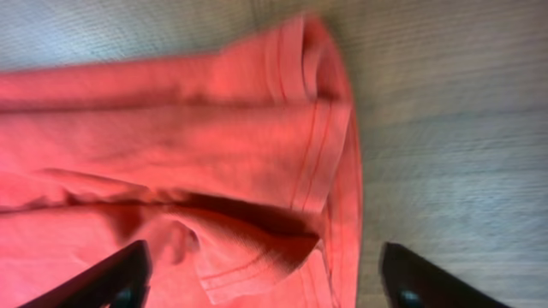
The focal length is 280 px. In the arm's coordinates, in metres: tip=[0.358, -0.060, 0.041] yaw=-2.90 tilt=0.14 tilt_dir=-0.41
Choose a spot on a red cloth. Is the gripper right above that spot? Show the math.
Red cloth: pixel (189, 153)
Spot straight below the gripper: (282, 191)
Gap right in the picture ≈ -0.047 m
Gap up in the picture ≈ 0.017 m
Picture right, in the arm's axes = (cos(yaw), sin(yaw)) = (cos(-2.90), sin(-2.90)) = (-0.971, -0.239)
Picture up, in the arm's axes = (-sin(yaw), cos(yaw)) = (0.239, -0.971)
Move = gap right × picture right + gap up × picture up = -0.047 × (-0.971, -0.239) + 0.017 × (0.239, -0.971) = (0.050, -0.005) m
Target = tip + move = (0.358, -0.060) + (0.050, -0.005) = (0.408, -0.065) m
Distance to move = √(0.050² + (-0.005)²) = 0.050 m
Lined up (within 0.02 m)? 0.050 ≥ 0.02, so no
